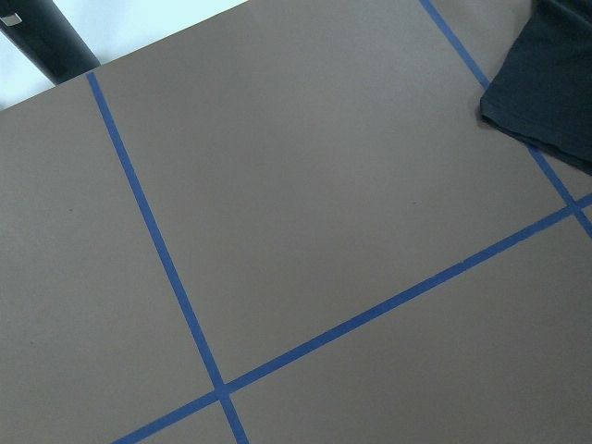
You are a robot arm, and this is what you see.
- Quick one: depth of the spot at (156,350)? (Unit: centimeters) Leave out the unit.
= 42.8
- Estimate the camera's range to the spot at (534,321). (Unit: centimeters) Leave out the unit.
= 41.8
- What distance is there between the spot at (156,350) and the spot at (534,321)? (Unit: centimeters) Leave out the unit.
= 37.2
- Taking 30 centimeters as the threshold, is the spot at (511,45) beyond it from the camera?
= Yes.
